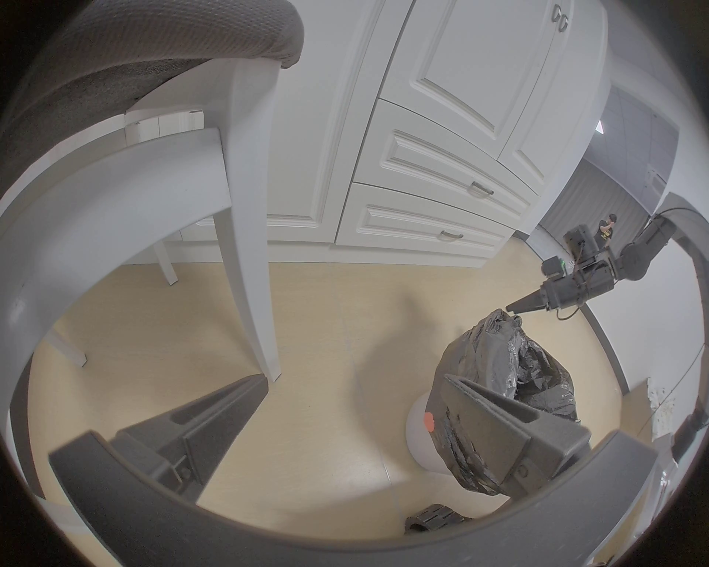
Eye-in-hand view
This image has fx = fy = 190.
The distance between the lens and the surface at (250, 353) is 13.9 inches.
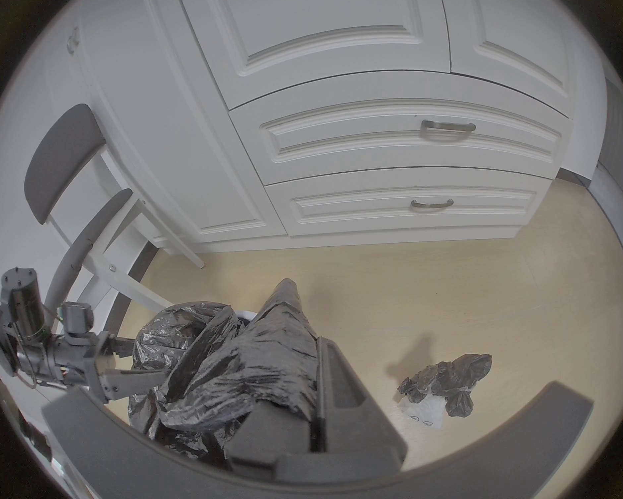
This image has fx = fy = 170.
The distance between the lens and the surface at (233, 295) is 21.5 inches.
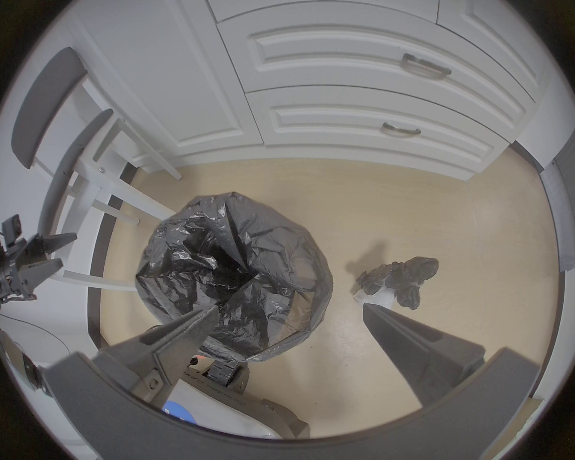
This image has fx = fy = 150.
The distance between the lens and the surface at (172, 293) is 6.8 inches.
